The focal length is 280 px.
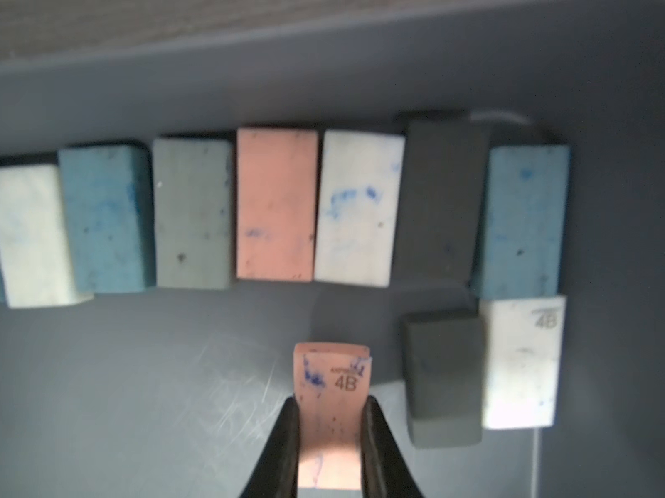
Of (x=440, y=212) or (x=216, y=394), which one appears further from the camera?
(x=216, y=394)

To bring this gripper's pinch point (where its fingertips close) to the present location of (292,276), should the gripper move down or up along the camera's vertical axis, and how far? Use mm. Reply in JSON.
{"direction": "up", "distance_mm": 43}

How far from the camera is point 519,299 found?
0.299 ft

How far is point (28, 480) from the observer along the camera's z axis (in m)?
0.120

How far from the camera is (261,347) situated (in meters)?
0.106

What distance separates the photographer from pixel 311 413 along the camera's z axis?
3.35 inches

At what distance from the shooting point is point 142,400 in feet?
0.367

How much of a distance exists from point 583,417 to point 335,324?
8.6 centimetres

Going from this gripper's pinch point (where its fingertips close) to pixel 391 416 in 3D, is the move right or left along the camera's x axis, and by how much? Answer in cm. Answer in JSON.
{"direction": "right", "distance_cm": 2.2}

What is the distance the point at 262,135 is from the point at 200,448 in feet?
0.383

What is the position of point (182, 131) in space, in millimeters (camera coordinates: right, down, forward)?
(-48, -35, 90)

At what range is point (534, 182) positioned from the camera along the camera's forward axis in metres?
0.085

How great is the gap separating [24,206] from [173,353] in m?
0.066

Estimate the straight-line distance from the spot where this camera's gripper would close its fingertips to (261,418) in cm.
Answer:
3.5

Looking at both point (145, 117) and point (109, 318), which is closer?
point (145, 117)

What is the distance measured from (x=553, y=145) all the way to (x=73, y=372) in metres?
0.191

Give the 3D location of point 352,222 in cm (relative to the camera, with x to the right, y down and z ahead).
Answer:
(0.6, -0.8, 8.8)

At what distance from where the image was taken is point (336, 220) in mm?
88

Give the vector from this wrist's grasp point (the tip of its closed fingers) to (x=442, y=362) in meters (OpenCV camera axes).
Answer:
(0.036, -0.015, 0.000)

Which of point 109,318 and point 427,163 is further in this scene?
point 109,318

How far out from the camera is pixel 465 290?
99 millimetres

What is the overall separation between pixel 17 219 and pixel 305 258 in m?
0.096

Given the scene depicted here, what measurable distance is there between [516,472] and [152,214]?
0.548 feet

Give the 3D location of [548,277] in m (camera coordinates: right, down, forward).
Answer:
(0.070, 0.008, 0.089)

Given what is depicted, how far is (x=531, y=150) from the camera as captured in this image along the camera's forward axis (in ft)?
0.276
